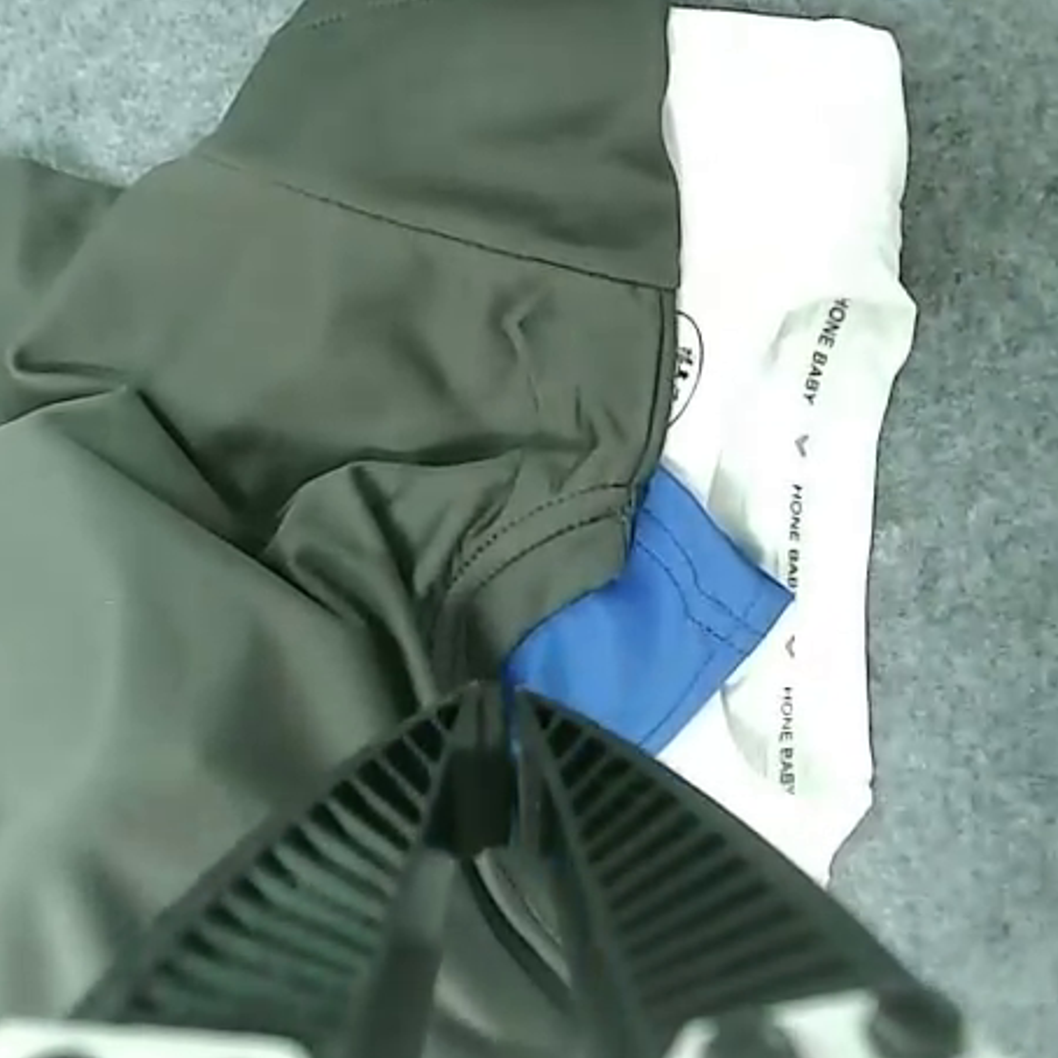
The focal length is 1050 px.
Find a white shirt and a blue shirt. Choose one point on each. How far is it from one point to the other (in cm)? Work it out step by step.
White shirt: pixel (795, 327), depth: about 25.0 cm
Blue shirt: pixel (639, 642), depth: about 25.1 cm
Difference across the image: about 8.3 cm
Depth difference = 25.1 - 25.0 = 0.1 cm
Total distance = sqrt(difference across the image^2 + depth difference^2) = sqrt(8.3^2 + 0.1^2) = 8.3 cm
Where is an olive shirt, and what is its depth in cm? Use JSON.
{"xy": [292, 397], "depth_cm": 25.4}
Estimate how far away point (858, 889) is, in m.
0.262
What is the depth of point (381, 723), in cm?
22.7
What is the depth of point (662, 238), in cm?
24.6
